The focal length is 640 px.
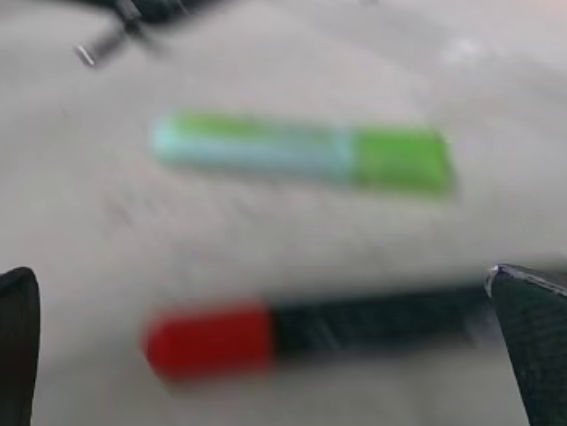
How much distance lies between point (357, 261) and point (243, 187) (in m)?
0.06

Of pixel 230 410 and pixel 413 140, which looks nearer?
pixel 230 410

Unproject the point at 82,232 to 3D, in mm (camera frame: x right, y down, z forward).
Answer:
(-70, 7, 215)

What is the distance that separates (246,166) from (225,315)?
0.306 feet

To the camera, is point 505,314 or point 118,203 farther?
point 118,203

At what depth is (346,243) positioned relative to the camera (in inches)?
8.65

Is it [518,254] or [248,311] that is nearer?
[248,311]

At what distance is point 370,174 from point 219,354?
10.7 centimetres

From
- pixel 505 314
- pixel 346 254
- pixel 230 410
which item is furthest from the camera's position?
pixel 346 254

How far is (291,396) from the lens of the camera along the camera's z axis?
0.548 ft

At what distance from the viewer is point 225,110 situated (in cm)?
28.8

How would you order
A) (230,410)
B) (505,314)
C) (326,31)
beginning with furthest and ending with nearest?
(326,31) > (230,410) > (505,314)

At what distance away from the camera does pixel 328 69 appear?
1.072 feet

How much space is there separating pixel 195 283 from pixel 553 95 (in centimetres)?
20.5

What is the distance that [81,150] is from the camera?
0.843ft

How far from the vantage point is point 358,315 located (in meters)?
0.17

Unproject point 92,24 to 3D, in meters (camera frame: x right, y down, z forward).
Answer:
(-0.114, -0.113, 0.368)

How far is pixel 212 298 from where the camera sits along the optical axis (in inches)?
7.67

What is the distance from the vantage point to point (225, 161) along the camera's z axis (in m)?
0.25

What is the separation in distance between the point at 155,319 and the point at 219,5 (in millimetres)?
266

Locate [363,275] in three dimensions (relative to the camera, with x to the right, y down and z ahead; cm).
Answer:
(2.5, 2.0, 20.7)

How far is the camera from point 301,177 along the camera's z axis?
0.25 metres
